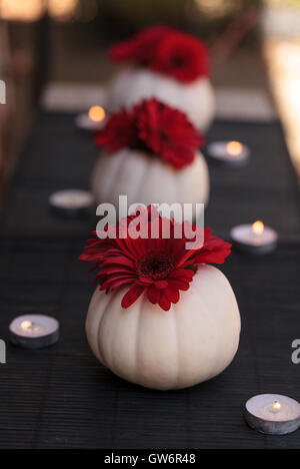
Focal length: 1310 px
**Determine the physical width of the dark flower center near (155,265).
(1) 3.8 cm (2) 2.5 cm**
2

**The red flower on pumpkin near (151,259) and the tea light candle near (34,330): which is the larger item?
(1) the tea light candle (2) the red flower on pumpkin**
2

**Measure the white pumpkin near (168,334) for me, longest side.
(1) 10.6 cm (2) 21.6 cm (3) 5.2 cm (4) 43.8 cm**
1

